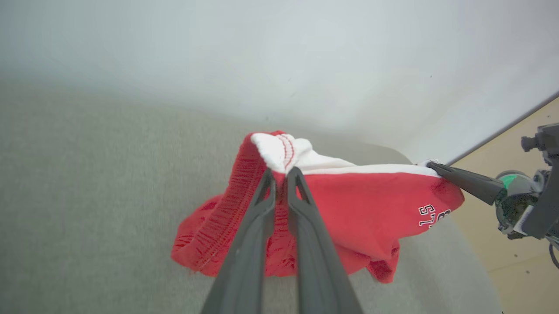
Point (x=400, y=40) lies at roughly 0.439 meters from the camera.
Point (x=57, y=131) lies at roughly 0.216 meters from the camera.
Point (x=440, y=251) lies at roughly 0.407 meters from the camera.
